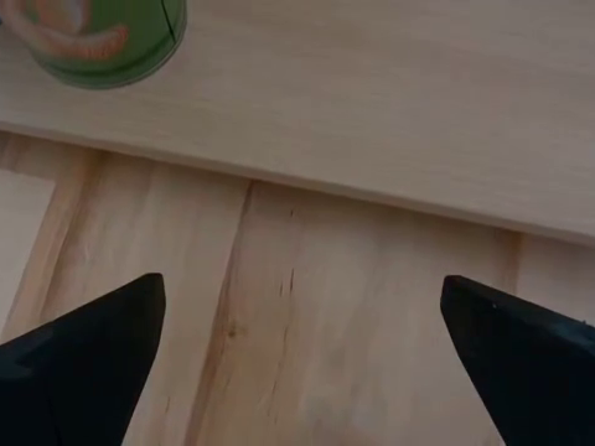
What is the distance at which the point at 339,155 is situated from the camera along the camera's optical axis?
0.562 ft

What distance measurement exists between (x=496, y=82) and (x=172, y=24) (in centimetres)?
14.6

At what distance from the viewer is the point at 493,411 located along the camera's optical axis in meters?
0.090

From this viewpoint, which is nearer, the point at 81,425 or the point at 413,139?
the point at 81,425

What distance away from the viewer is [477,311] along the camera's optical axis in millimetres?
94

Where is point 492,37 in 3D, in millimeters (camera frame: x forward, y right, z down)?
(194, 92, -87)

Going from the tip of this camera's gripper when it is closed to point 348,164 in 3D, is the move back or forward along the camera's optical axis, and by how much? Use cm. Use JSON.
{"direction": "forward", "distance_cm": 6.1}

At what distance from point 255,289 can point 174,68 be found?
107 millimetres

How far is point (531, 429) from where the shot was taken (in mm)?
80

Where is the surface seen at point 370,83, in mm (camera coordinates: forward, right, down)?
(181, 32, -62)

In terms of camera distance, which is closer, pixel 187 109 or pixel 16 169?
pixel 187 109

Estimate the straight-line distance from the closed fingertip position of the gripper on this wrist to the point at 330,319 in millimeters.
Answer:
90

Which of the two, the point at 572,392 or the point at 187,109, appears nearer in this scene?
the point at 572,392

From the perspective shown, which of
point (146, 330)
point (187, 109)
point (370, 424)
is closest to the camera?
point (146, 330)

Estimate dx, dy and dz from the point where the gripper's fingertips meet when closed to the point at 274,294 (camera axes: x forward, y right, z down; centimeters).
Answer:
(8.4, -1.5, 1.4)

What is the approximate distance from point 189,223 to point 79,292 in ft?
0.198

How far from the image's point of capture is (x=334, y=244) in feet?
0.666

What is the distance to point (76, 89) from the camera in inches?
6.32

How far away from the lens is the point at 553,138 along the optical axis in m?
0.187

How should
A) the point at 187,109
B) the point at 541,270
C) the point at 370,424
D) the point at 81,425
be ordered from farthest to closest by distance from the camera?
1. the point at 541,270
2. the point at 370,424
3. the point at 187,109
4. the point at 81,425

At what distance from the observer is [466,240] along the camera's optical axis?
0.695ft

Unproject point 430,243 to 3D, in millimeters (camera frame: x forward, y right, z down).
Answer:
(209, 68, 11)

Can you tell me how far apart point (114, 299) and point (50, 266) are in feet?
0.421

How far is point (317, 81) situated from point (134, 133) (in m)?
0.082

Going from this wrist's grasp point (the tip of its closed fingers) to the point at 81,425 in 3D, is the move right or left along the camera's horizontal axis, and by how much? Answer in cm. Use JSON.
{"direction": "left", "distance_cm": 4.0}

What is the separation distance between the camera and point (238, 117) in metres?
0.169

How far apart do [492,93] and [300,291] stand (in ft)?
0.419
